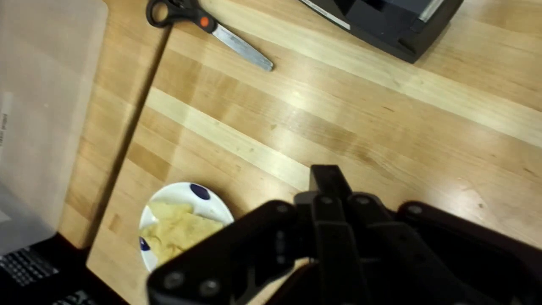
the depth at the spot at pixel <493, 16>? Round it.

11 inches

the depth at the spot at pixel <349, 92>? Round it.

12 inches

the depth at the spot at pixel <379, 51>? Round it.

12 inches

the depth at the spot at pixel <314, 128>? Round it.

13 inches

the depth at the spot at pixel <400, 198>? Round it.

12 inches

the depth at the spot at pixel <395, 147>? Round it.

12 inches

